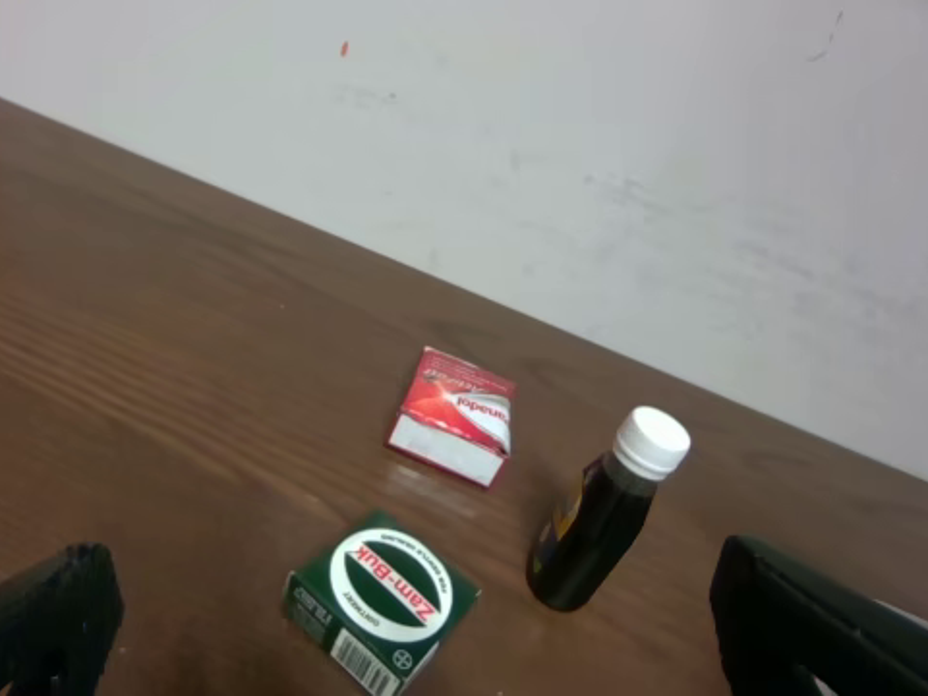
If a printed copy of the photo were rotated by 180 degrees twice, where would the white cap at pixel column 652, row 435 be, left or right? right
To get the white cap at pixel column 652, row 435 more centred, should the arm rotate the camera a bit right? yes
